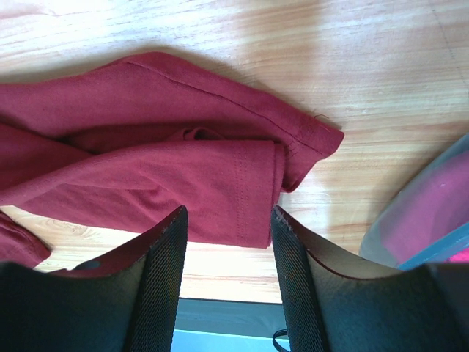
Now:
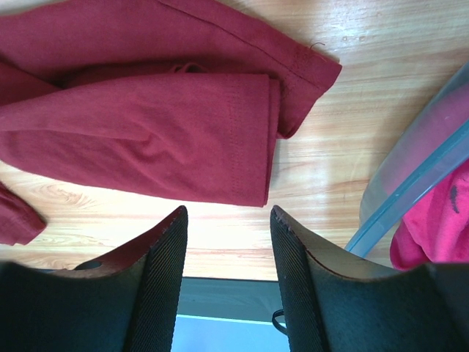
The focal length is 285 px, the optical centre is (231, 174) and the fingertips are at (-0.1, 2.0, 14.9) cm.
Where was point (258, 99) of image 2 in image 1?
[264, 164]
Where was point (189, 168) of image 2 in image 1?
[195, 214]
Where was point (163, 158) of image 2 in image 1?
[170, 206]
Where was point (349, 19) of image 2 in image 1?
[352, 94]
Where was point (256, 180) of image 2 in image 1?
[260, 227]
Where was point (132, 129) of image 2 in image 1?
[141, 182]
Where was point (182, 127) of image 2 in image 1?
[189, 182]
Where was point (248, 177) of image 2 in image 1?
[252, 225]
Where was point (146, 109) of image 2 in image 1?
[155, 167]
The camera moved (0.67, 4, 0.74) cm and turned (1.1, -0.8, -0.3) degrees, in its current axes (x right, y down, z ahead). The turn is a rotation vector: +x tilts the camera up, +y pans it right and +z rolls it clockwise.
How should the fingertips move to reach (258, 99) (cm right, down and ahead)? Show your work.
Match in image 1: (264, 164)
Lens distortion: small
Without the rotation = (264, 164) rotated by (-1.1, 0.8, 0.3) degrees = (268, 170)
Shift in y = 170 − 99 = 71 px
Pixels from centre = 170 − 174 = -4 px
Depth = (focal length × move down − pixels from centre × move ahead) / shift = (285 × 4 − (-4) × 0.74) / 71 = (1140 − (-2.96)) / 71 = 1142.96 / 71 = 16.1 cm
Right of the camera = (x − centre x) × depth / focal length = (258 − 231) × 16.1 / 285 = 1.5 cm
Down from the camera = (y − centre y) × depth / focal length = (99 − 174) × 16.1 / 285 = -4.2 cm
Offset = (right, down, depth) − fingertips = (1.5, -4.2, 16.1) − (-0.1, 2.0, 14.9) = (1.6, -6.2, 1.2) cm
Between the fingers? no
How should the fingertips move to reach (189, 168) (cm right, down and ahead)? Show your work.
Match in image 1: (195, 214)
Lens distortion: small
Without the rotation = (195, 214) rotated by (-1.1, 0.8, 0.3) degrees = (199, 219)
Shift in y = 219 − 168 = 51 px
Pixels from centre = 219 − 174 = 45 px
Depth = (focal length × move down − pixels from centre × move ahead) / shift = (285 × 4 − 45 × 0.74) / 51 = (1140 − 33.3) / 51 = 1106.7 / 51 = 21.7 cm
Right of the camera = (x − centre x) × depth / focal length = (189 − 231) × 21.7 / 285 = -3.2 cm
Down from the camera = (y − centre y) × depth / focal length = (168 − 174) × 21.7 / 285 = -0.5 cm
Offset = (right, down, depth) − fingertips = (-3.2, -0.5, 21.7) − (-0.1, 2.0, 14.9) = (-3.1, -2.5, 6.8) cm
Between the fingers? no
